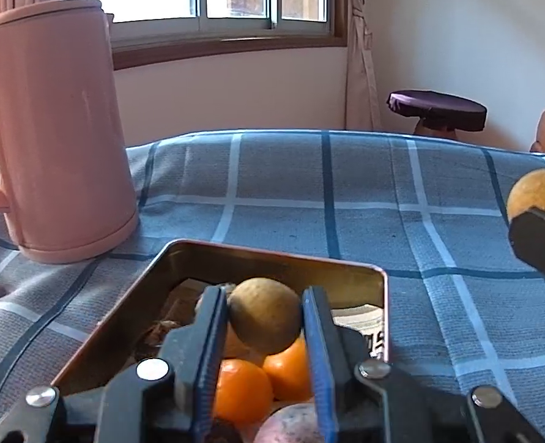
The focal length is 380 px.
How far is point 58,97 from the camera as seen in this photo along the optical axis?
25.6 cm

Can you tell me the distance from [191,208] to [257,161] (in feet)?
0.297

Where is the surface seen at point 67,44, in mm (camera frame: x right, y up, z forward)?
(-164, 141, 243)

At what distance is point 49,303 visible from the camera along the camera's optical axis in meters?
0.244

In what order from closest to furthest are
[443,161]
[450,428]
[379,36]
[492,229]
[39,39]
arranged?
[450,428]
[39,39]
[492,229]
[443,161]
[379,36]

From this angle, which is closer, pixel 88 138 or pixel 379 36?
pixel 88 138

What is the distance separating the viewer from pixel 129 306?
20.7 centimetres

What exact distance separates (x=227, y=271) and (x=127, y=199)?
0.489ft

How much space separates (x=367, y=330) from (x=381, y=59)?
256.7 centimetres

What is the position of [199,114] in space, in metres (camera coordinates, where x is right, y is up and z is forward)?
(-0.281, 0.413, 1.385)

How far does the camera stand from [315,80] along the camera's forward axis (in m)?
2.017

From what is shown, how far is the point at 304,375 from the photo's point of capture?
0.596ft

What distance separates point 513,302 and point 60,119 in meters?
0.402

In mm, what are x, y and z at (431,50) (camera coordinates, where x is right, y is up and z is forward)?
(1086, 1143, 2178)

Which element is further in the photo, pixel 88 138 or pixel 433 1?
pixel 433 1

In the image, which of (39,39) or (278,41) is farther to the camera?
(278,41)

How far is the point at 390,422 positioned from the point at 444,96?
2.360 metres

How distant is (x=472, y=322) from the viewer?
0.241 m

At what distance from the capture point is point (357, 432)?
6.7 cm

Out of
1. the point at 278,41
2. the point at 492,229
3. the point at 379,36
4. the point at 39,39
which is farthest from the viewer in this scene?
the point at 379,36

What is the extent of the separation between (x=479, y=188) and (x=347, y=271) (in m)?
0.254

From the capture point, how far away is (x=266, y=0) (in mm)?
1633

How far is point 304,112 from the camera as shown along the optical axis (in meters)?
2.014
